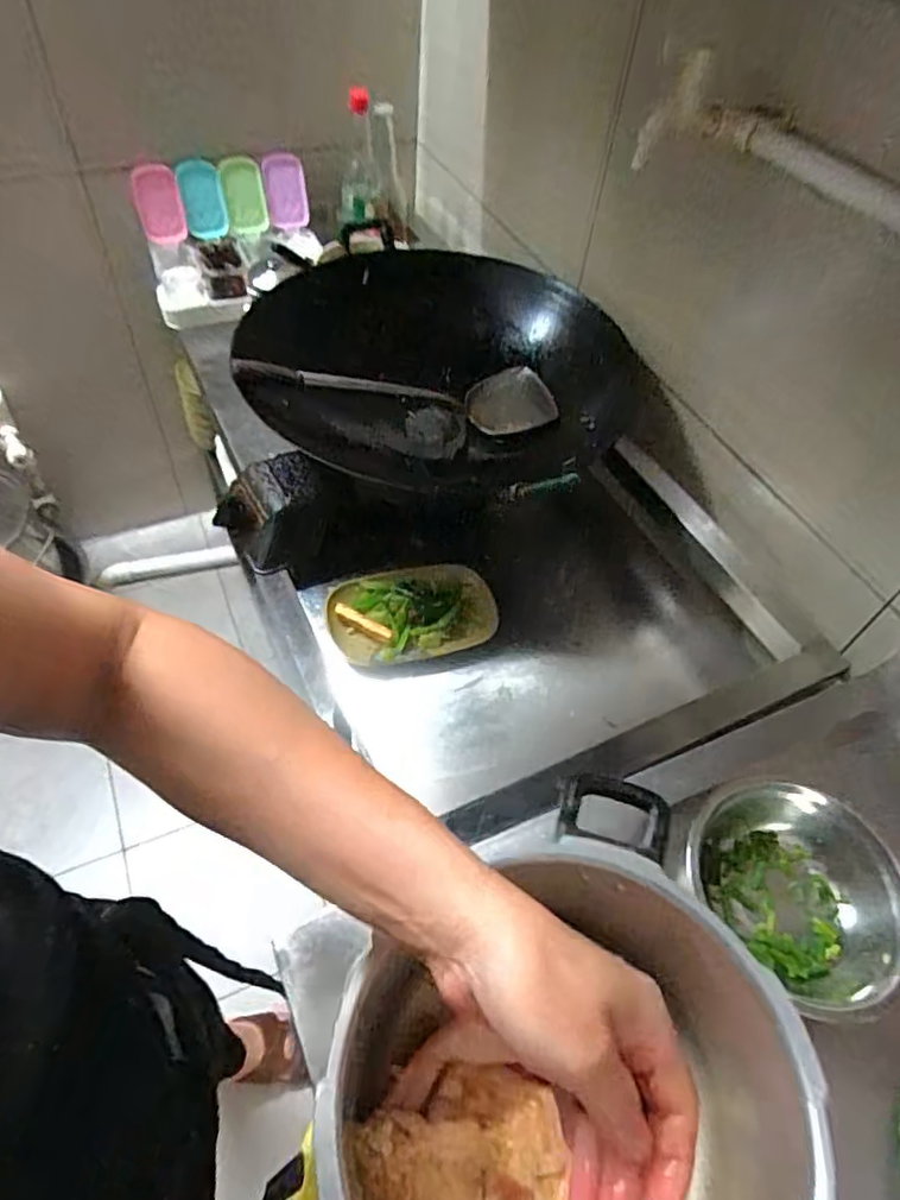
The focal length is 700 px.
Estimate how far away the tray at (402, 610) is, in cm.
82.8
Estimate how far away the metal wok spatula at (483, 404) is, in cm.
84.2
